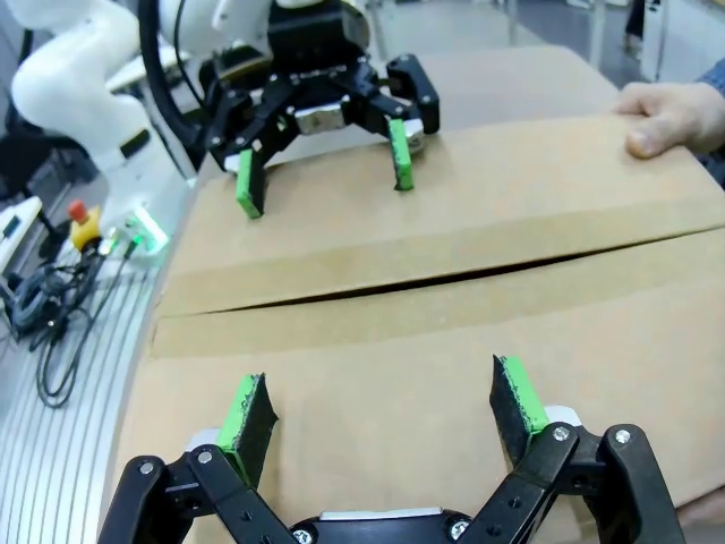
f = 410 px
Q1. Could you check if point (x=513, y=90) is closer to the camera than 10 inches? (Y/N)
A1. N

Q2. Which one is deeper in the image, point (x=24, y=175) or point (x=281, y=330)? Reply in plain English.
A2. It's point (x=24, y=175).

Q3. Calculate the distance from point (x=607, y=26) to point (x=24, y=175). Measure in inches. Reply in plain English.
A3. It's about 181.2 inches.

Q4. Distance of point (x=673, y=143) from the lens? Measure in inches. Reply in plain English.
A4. Depth: 8.3 inches.

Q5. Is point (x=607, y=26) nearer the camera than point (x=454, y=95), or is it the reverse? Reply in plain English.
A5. Point (x=454, y=95) is nearer the lens.

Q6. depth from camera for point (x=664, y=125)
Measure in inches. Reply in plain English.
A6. About 8.1 inches from the camera.

